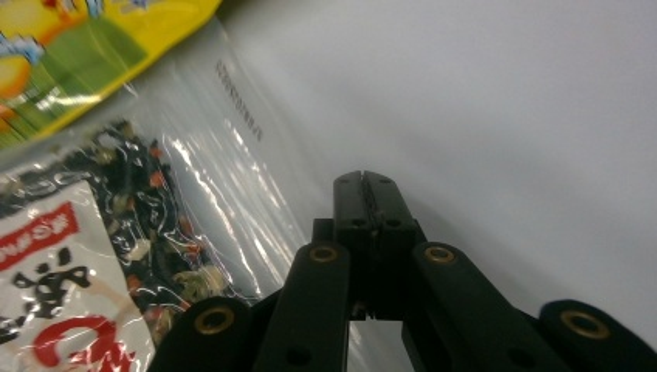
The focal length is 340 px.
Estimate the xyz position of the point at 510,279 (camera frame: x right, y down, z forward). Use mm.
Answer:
(64, 33, 116)

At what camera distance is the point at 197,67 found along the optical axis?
6.12 inches

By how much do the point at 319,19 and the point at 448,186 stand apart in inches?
3.95

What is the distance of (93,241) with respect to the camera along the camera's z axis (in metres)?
0.108

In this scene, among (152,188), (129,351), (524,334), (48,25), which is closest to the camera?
(524,334)

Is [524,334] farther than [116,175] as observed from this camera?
No

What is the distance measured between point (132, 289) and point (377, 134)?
0.103 m

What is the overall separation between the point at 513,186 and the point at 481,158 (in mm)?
16

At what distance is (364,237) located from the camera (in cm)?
7.8

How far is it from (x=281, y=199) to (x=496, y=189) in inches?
3.25

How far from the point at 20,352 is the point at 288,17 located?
160 mm

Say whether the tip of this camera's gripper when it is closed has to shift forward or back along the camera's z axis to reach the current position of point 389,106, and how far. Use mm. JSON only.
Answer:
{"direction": "forward", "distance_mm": 30}

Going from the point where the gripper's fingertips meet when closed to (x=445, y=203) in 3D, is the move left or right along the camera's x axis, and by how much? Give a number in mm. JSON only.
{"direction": "right", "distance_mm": 36}

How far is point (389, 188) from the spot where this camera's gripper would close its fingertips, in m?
0.020

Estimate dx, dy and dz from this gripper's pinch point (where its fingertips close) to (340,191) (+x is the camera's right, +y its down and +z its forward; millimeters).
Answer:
(-5, -5, -18)

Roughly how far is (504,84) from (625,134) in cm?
5.0

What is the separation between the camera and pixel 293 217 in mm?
128

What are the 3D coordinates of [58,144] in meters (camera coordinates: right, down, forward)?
(-0.104, -0.016, 0.128)

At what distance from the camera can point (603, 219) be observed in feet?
0.401

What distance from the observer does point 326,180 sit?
0.132m

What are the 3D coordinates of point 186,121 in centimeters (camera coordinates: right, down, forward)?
(-6.1, -2.7, 14.5)

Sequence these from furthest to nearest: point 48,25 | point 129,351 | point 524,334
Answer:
1. point 48,25
2. point 129,351
3. point 524,334

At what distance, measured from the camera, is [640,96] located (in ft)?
0.455

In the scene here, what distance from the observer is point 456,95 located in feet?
0.469

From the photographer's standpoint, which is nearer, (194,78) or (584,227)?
(584,227)

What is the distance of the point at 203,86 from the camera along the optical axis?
15.1 centimetres
